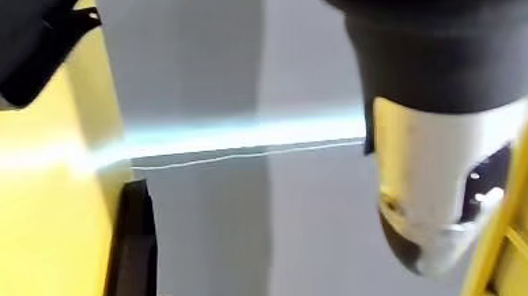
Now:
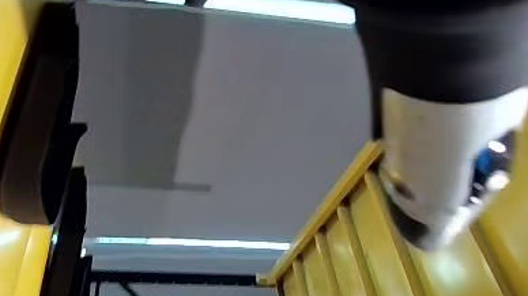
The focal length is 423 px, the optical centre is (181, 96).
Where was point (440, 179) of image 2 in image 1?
on the gripper
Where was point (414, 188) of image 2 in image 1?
on the gripper
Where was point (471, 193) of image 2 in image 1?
on the gripper
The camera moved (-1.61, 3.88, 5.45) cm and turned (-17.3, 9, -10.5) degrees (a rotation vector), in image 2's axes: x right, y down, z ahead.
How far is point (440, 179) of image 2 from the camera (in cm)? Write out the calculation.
In image 1: it moves with the camera, so can't triangulate
Depth by eye: about 8.5 cm
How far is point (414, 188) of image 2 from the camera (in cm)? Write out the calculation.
In image 1: it moves with the camera, so can't triangulate
Depth by eye: about 9.1 cm
